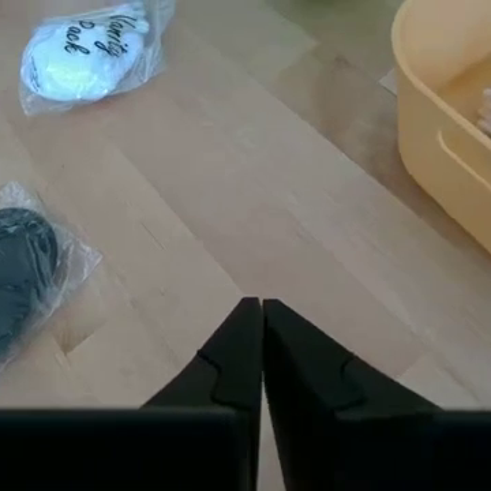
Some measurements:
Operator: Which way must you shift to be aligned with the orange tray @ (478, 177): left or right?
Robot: Right.
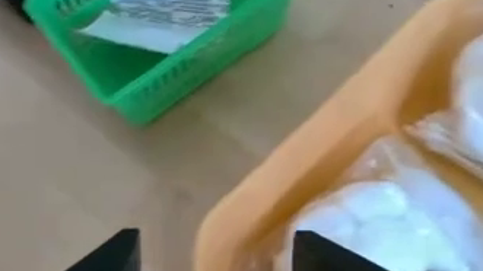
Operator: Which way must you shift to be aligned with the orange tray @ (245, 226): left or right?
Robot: Right.
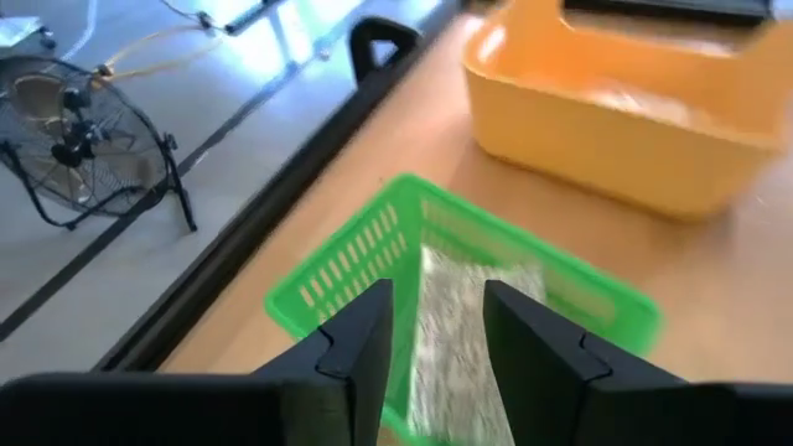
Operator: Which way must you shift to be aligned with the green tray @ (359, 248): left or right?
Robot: Left.
